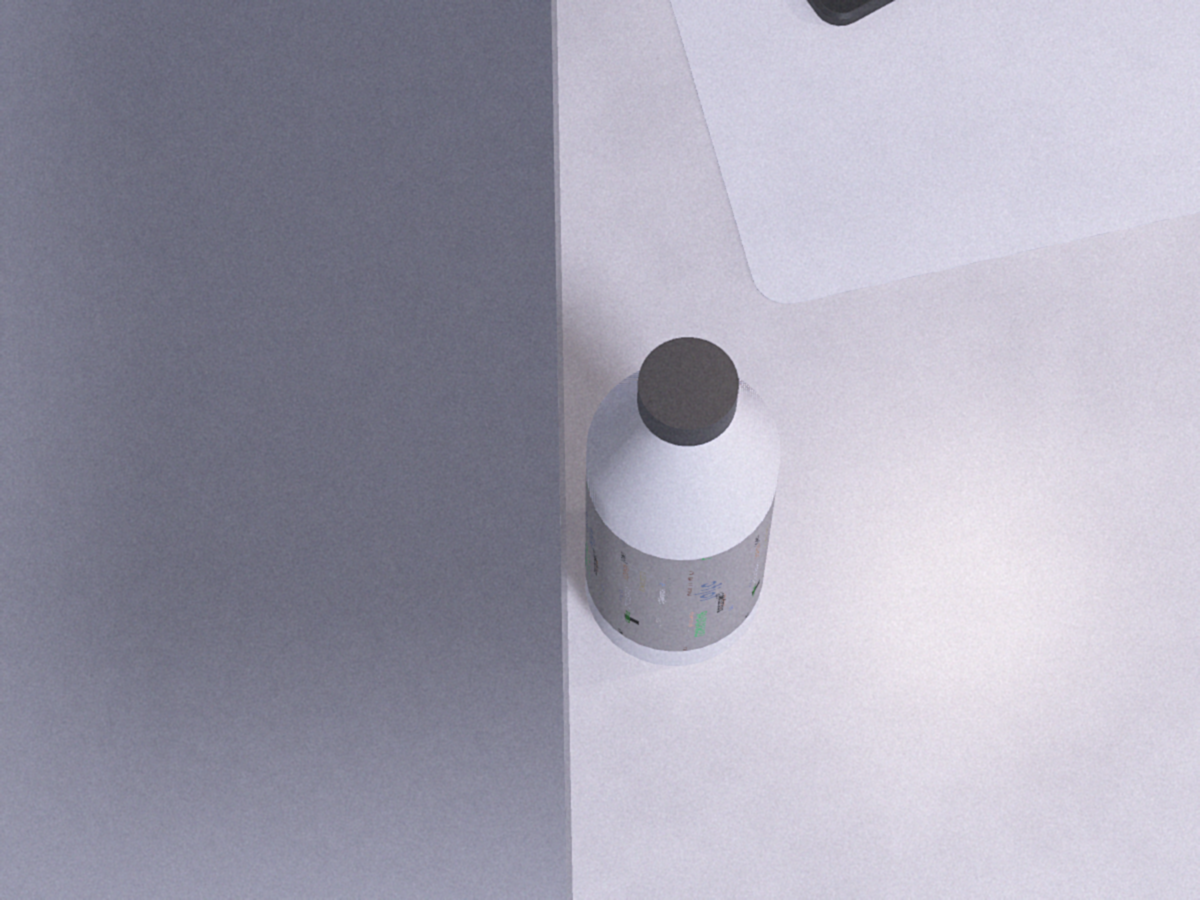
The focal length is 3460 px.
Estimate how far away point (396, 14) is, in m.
2.186
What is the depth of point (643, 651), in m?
1.159
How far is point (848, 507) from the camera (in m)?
1.189
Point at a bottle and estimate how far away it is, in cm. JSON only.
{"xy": [679, 505], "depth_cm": 104.9}
